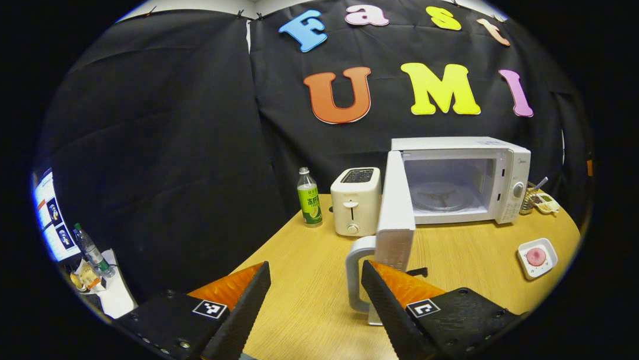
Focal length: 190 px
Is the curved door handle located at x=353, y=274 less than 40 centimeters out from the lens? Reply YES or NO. YES
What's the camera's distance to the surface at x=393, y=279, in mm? Roughly 105 millimeters.
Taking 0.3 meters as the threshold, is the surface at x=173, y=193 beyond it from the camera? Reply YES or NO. YES
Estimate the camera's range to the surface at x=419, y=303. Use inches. Depth: 2.6 inches.
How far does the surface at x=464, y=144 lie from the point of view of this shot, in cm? The camera is 38.7 centimeters from the surface at x=464, y=144.
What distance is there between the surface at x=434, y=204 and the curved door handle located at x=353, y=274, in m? The distance is about 0.434 meters.
